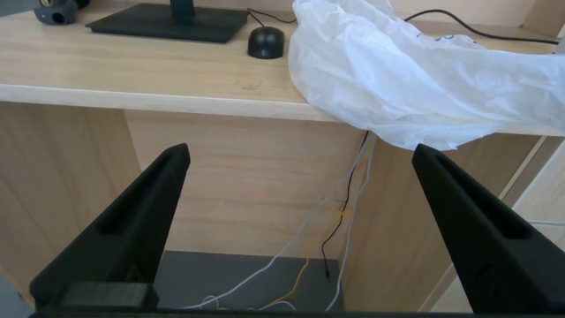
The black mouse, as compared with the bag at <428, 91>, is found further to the left in the image.
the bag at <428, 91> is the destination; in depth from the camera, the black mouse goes closer
